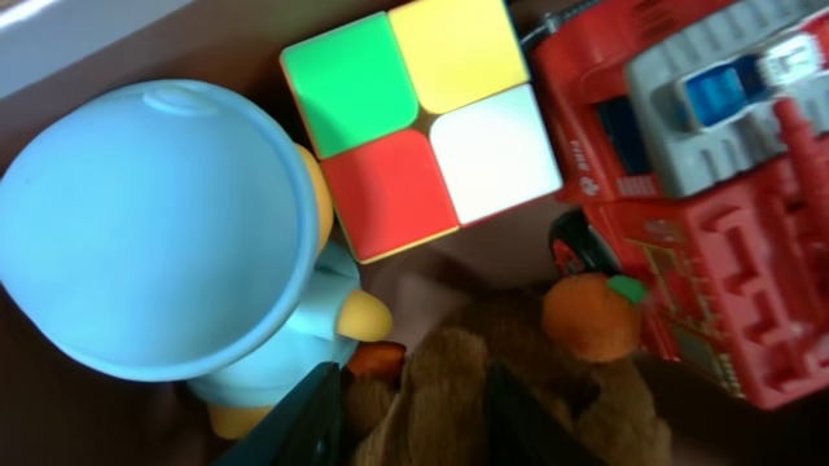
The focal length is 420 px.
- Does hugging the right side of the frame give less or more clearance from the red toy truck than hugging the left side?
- less
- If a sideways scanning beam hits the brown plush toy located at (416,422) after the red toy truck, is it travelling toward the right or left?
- left
